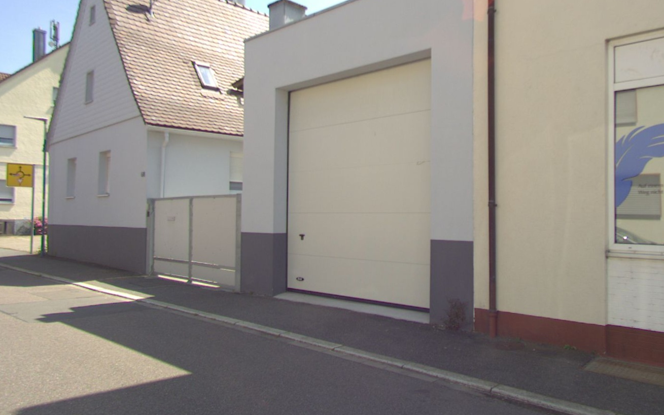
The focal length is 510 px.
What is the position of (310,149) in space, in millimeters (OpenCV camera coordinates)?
(-371, -1005, 9010)

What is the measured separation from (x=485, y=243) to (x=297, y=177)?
406 cm

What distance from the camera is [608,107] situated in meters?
5.23

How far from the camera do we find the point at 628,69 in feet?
16.9

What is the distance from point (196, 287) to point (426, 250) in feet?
19.9

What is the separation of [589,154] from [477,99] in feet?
5.19

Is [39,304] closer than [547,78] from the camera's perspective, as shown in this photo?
No

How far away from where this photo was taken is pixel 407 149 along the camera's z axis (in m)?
7.49

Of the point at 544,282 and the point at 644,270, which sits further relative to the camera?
the point at 544,282

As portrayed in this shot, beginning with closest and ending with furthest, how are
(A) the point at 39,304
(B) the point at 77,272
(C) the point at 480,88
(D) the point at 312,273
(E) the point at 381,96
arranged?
(C) the point at 480,88 → (E) the point at 381,96 → (D) the point at 312,273 → (A) the point at 39,304 → (B) the point at 77,272

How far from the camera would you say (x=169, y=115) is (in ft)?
44.8

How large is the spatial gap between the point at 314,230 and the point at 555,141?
14.5ft

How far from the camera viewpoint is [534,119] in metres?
5.79

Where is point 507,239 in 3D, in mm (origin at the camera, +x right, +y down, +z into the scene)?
(2124, 377, 6016)

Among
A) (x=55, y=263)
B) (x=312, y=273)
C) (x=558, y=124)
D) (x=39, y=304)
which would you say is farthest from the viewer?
(x=55, y=263)

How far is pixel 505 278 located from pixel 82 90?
50.7 feet

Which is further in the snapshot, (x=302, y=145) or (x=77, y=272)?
(x=77, y=272)

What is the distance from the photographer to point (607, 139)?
5236mm

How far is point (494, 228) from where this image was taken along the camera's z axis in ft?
20.3

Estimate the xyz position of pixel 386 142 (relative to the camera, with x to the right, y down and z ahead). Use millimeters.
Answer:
(851, -983, 7791)

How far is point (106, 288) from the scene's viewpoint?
453 inches

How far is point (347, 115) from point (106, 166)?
10.1m

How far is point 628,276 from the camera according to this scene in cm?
510
